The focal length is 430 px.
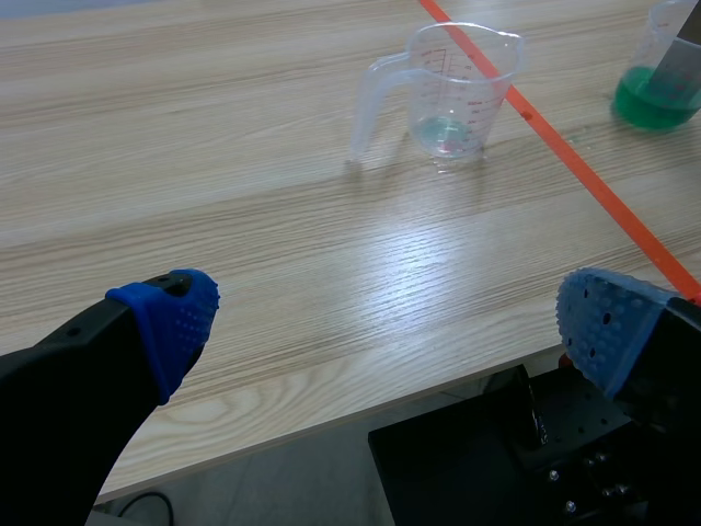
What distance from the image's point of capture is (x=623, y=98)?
0.425m

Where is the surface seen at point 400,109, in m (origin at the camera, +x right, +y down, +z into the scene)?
(0.047, -0.165, 0.437)

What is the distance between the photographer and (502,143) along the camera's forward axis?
0.410m

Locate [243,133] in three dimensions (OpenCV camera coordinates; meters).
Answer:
(-0.106, -0.132, 0.412)

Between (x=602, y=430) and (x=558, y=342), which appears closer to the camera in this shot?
(x=558, y=342)

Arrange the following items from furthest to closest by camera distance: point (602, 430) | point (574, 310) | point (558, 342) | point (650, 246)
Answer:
1. point (602, 430)
2. point (650, 246)
3. point (558, 342)
4. point (574, 310)

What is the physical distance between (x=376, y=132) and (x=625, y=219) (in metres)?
0.232

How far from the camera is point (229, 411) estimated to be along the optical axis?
263 mm

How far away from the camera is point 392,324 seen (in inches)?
11.74

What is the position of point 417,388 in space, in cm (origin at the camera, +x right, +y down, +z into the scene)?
(4.0, 7.4, 27.3)

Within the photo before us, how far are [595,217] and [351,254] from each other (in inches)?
8.18

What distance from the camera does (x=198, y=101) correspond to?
1.440ft

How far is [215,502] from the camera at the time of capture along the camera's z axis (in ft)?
2.751

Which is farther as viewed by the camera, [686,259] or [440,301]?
[686,259]

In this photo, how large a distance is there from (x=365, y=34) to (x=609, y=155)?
12.35 inches

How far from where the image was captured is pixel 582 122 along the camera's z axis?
1.408 ft

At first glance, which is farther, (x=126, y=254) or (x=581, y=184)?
(x=581, y=184)

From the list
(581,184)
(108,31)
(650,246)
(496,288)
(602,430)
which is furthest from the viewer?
(108,31)

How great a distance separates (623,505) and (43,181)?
60.6 cm

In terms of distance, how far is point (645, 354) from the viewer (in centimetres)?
8.1

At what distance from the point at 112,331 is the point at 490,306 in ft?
0.883

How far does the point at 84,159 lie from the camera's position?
0.387 meters
